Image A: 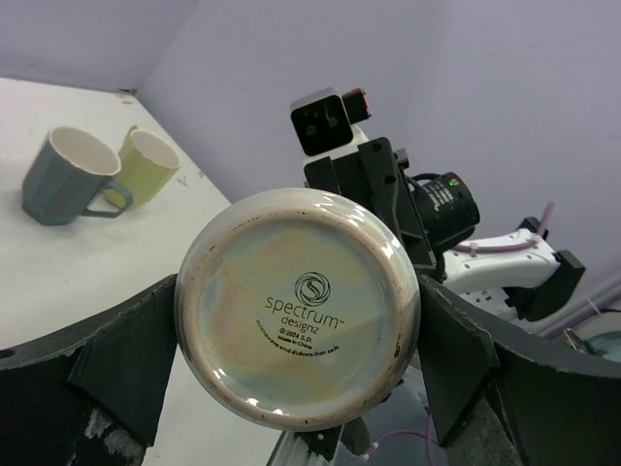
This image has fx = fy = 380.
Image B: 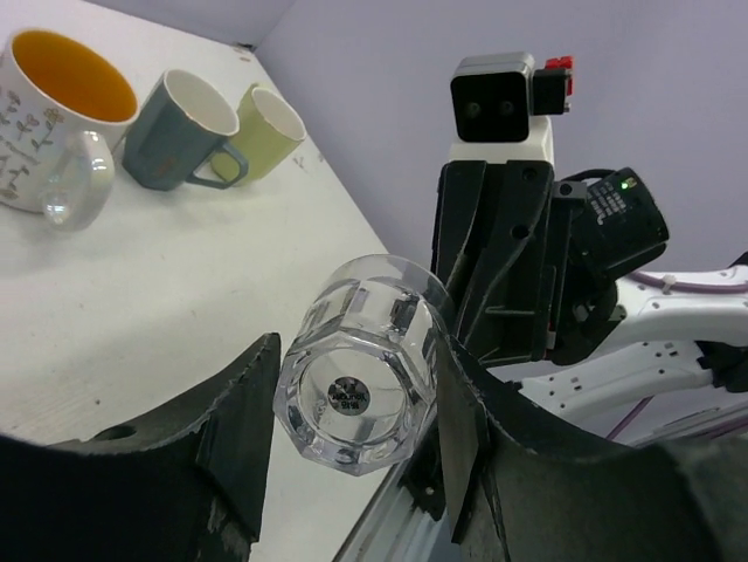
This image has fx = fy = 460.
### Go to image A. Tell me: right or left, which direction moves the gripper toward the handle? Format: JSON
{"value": "left"}

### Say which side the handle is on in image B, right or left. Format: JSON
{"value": "left"}

